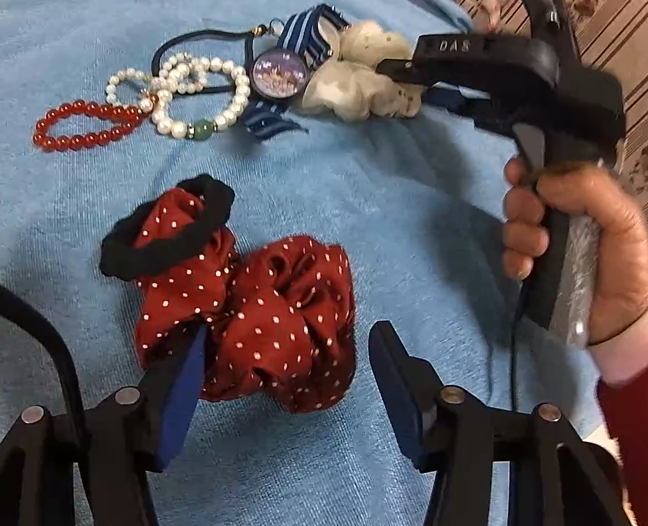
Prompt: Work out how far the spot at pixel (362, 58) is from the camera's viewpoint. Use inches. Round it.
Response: about 9in

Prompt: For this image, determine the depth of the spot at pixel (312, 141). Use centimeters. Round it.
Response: about 19cm

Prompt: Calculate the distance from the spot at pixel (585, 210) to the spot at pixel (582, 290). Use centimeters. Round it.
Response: about 4cm

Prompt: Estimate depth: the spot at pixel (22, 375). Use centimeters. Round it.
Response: about 8cm

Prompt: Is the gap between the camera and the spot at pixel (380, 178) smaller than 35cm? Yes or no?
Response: yes

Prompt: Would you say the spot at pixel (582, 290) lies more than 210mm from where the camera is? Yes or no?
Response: no

